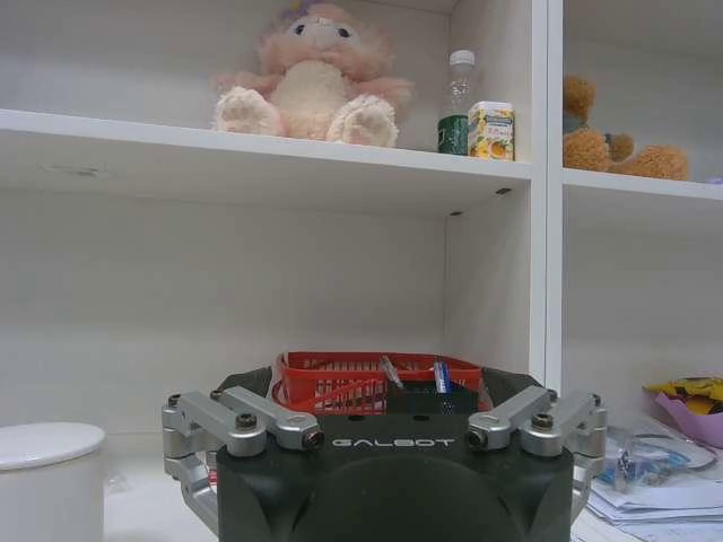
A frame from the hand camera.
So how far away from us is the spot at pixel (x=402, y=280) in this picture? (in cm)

About 68.1 cm.

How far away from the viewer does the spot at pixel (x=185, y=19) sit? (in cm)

About 64.3 cm.

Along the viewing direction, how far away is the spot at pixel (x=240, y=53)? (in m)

About 0.654 m.

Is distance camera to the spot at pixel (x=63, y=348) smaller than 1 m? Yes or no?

Yes.

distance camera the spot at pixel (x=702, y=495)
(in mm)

About 429 mm.

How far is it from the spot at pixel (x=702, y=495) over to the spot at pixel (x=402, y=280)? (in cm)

About 42.1 cm.

